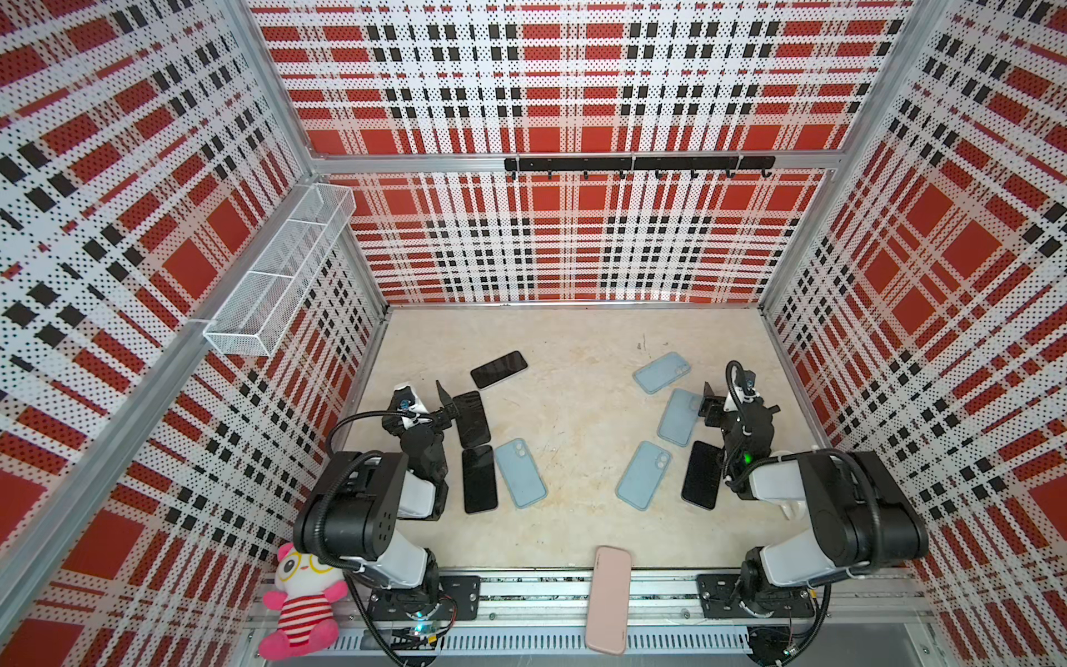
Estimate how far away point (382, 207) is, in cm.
101.7
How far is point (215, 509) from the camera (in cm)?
67.1
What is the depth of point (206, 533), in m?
0.652
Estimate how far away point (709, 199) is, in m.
1.014
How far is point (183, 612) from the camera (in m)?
0.613
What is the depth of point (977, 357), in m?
0.648
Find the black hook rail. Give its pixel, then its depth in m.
(541, 163), 0.895 m
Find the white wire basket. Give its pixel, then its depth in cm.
(245, 322), 68.7 cm
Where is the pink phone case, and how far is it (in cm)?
(608, 612), 71.8 cm
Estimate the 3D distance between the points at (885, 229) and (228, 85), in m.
1.262
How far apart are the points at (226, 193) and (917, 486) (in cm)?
134.8
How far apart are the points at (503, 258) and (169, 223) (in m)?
0.705
